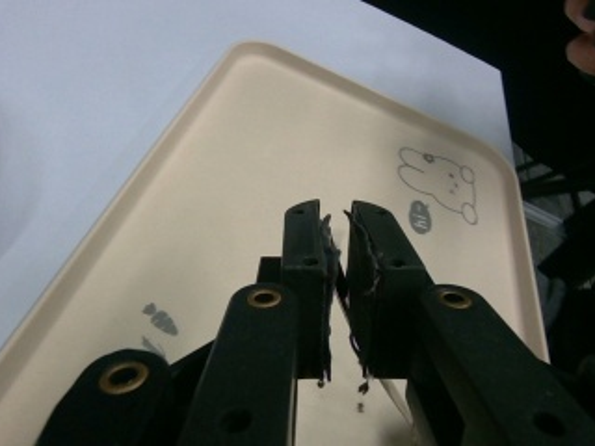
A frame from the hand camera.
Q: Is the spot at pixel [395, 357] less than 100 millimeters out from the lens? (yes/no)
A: Yes
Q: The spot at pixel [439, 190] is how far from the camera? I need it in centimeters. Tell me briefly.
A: The spot at pixel [439, 190] has a depth from the camera of 32.1 centimeters.
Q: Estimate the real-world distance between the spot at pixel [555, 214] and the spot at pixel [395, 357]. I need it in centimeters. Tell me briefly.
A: Going straight from the spot at pixel [555, 214] to the spot at pixel [395, 357] covers 168.9 centimeters.
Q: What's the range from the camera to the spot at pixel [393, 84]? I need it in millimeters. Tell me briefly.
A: The spot at pixel [393, 84] sits 396 millimeters from the camera.
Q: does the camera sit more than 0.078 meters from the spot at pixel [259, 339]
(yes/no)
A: No
